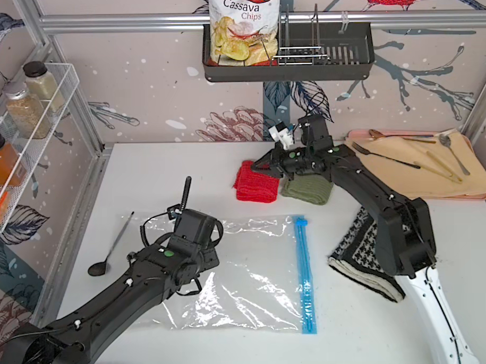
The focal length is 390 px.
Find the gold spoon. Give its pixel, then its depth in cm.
(374, 133), 124.7 cm
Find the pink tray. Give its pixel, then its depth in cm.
(368, 133), 125.0 cm
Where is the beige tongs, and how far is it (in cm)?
(452, 174), 114.5 cm
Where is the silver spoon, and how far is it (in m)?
(444, 139), 1.228 m
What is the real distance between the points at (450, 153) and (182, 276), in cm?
94.8
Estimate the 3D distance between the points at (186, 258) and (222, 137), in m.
0.70
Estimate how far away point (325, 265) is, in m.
0.96
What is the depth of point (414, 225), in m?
0.72
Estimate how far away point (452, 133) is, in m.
1.24
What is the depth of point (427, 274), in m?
0.68
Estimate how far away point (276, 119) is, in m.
1.23
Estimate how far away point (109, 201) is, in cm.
110.4
